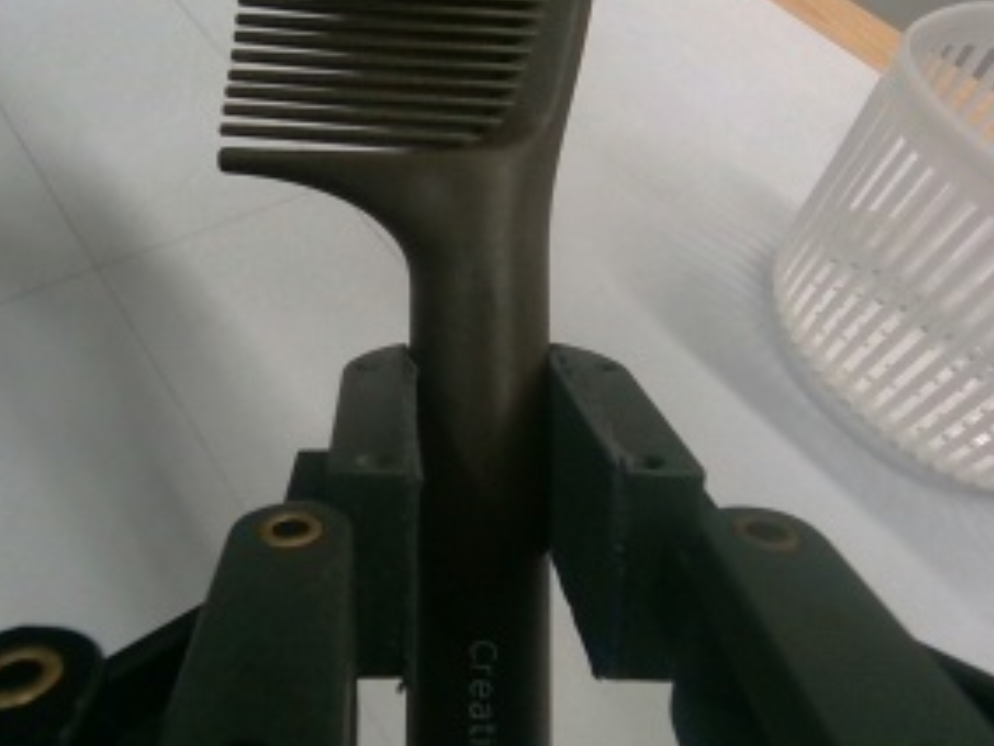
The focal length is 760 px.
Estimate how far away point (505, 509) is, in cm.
8.9
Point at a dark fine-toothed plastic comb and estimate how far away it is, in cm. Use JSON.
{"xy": [407, 50], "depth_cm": 8.5}
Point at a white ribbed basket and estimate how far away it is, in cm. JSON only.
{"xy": [964, 260], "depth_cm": 20.3}
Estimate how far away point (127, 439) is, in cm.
21.9
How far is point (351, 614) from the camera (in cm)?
6.1
